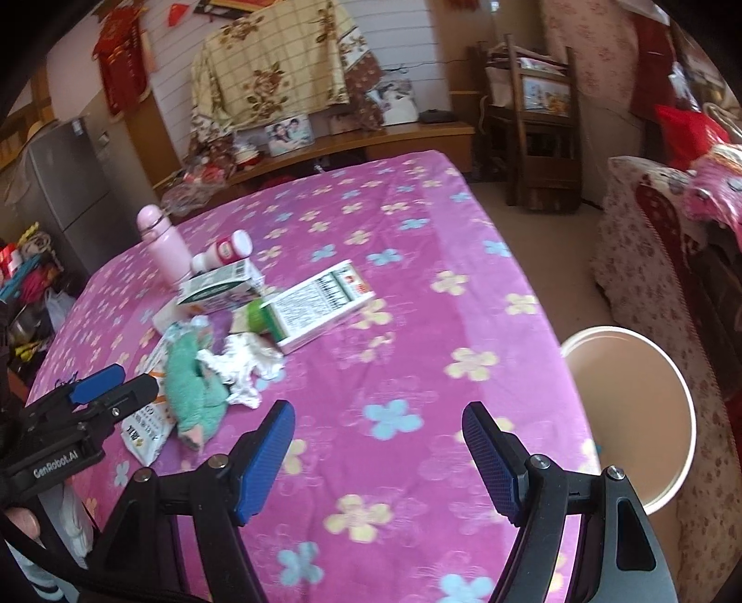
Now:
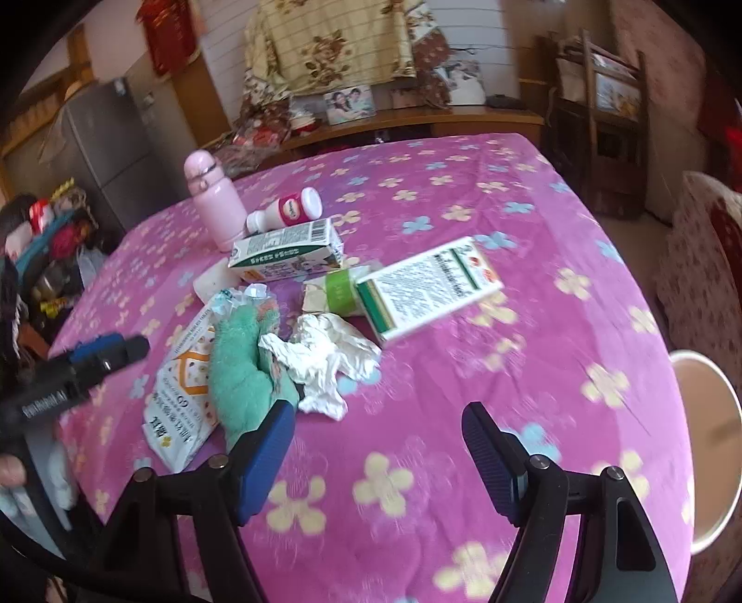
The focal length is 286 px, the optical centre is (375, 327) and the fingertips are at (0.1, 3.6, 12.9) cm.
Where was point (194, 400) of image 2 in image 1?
[157, 407]
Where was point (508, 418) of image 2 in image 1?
[376, 397]
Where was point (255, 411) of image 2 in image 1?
[194, 402]
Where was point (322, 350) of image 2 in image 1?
[242, 359]
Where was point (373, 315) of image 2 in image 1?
[273, 330]
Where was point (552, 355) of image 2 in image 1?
[419, 344]
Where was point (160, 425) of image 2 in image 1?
[134, 431]
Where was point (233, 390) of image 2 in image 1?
[180, 390]
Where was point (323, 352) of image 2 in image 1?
[243, 360]
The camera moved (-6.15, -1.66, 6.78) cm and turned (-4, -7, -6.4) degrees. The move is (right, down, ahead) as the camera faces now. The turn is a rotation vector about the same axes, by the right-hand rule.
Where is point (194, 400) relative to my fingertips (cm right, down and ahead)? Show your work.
Same point in image 1: (157, 407)
Lens distortion: too large to triangulate
Depth ≈ 19.9 cm
Right of the camera ≈ -15.2 cm
Down from the camera ≈ 6.1 cm
Offset = (right, down, depth) - fingertips = (-15.2, 6.1, 19.9) - (0.1, 3.6, 12.9) = (-15.3, 2.5, 7.0) cm
Between the fingers? no
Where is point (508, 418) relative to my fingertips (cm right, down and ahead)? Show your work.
Same point in image 1: (376, 397)
Lens distortion: too large to triangulate
Depth ≈ 16.2 cm
Right of the camera ≈ 8.5 cm
Down from the camera ≈ 5.8 cm
Offset = (right, down, depth) - fingertips = (8.5, 5.8, 16.2) - (0.1, 3.6, 12.9) = (8.4, 2.2, 3.3) cm
Between the fingers? no
